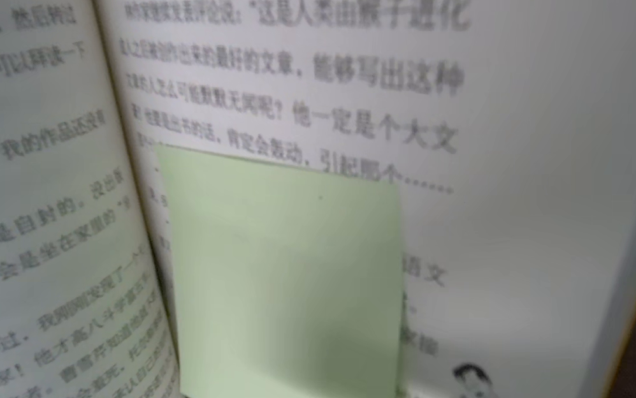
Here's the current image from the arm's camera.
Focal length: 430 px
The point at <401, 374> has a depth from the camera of 87 mm.
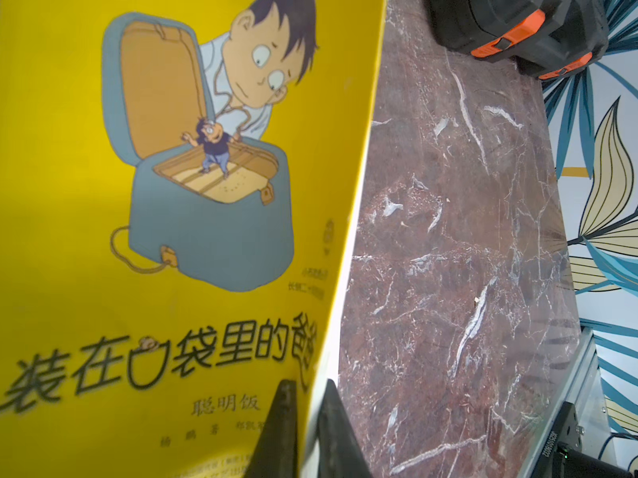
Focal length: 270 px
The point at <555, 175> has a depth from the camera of 494 mm.
